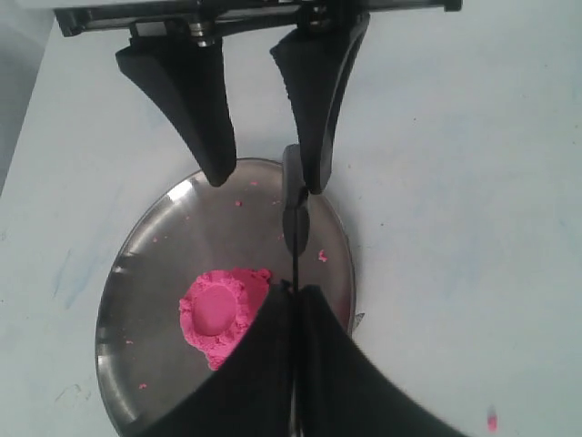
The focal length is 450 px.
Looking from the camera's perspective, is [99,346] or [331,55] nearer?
[331,55]

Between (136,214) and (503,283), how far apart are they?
368mm

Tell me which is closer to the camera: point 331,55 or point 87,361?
point 331,55

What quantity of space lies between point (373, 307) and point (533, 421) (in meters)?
0.116

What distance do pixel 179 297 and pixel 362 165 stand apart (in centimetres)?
20.6

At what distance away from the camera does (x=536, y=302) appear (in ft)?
0.930

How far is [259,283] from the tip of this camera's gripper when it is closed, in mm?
251

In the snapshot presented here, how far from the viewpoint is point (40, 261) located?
0.542 metres

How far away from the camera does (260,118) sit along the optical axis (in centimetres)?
46.0

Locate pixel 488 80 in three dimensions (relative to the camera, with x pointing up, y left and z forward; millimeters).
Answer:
(93, -157, 356)

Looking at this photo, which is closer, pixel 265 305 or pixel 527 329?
pixel 265 305

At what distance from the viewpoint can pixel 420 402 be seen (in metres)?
0.293

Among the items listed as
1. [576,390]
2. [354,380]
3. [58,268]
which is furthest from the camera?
[58,268]

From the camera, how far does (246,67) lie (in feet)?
1.639

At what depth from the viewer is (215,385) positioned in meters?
0.072

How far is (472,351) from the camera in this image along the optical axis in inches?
11.42

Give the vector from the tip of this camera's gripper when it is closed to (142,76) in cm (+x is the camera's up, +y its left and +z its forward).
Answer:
(7.7, 5.7, 4.9)

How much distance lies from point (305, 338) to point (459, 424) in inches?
9.51

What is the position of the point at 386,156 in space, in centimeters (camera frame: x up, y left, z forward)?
(3.5, -8.0, 37.5)

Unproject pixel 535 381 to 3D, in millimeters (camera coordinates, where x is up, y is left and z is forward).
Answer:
(-109, -145, 268)

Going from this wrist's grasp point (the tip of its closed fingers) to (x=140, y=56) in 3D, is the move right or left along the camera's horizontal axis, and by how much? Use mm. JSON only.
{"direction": "left", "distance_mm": 55}

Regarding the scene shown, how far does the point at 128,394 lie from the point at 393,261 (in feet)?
0.843

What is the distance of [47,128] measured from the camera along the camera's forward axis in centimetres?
65.6

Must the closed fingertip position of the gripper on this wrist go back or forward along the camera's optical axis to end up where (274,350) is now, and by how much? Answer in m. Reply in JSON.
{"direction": "back", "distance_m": 0.036}

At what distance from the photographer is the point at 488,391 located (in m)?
0.278

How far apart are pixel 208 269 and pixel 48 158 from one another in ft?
1.158

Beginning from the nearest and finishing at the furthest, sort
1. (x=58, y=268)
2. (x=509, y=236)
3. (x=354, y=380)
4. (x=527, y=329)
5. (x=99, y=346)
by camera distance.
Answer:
(x=354, y=380) → (x=527, y=329) → (x=509, y=236) → (x=99, y=346) → (x=58, y=268)
